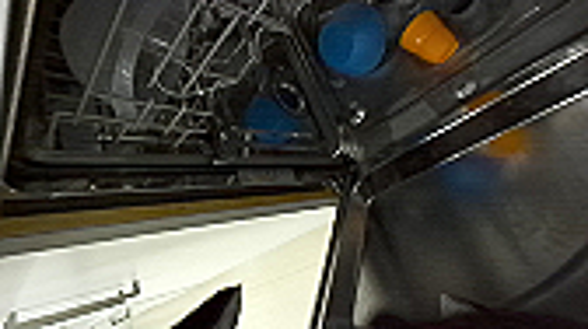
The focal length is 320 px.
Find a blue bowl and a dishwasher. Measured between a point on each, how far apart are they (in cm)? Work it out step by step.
Blue bowl: at (351, 36), depth: about 62.5 cm
Dishwasher: at (141, 85), depth: about 35.3 cm
Difference in the image plane: about 32.9 cm
Depth difference = 62.5 - 35.3 = 27.2 cm
Total distance = sqrt(difference in the image plane^2 + depth difference^2) = sqrt(32.9^2 + 27.2^2) = 42.7 cm
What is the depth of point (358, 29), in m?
0.620
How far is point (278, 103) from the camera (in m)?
0.647
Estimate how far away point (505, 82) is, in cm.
46.1
